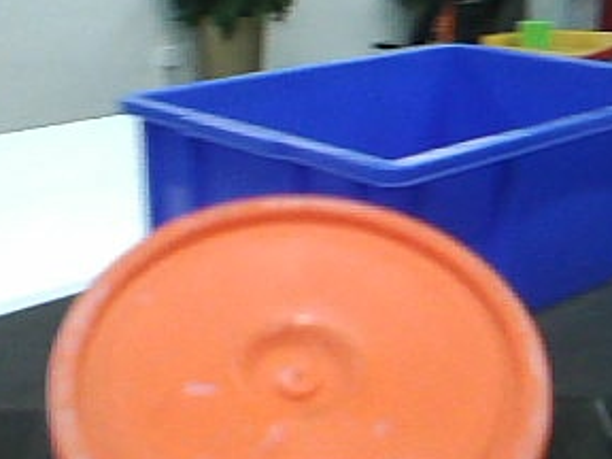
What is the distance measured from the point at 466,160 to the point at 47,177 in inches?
34.42

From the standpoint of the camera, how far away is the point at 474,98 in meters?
1.191

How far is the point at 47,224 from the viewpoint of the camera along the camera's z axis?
50.61 inches

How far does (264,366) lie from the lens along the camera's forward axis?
0.323 feet

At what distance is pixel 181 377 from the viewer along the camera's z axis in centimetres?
9.8

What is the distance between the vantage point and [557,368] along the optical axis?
0.781m

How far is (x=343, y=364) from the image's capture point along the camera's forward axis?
99 millimetres

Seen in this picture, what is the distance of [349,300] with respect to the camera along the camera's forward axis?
105 mm

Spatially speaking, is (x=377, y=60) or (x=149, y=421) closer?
(x=149, y=421)

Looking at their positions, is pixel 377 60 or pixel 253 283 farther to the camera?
pixel 377 60

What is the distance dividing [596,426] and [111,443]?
46 millimetres

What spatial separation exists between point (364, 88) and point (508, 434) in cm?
105.4

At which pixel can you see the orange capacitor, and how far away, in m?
[302, 436], 0.094 m

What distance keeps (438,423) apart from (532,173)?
744 mm

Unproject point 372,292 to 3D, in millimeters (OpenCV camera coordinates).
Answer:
(7, 6, 107)

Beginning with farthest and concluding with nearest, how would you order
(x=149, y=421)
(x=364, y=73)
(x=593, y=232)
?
(x=364, y=73)
(x=593, y=232)
(x=149, y=421)

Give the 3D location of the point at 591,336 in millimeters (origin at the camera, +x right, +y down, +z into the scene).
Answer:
(224, 84, 840)

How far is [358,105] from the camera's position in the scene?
1.132 meters
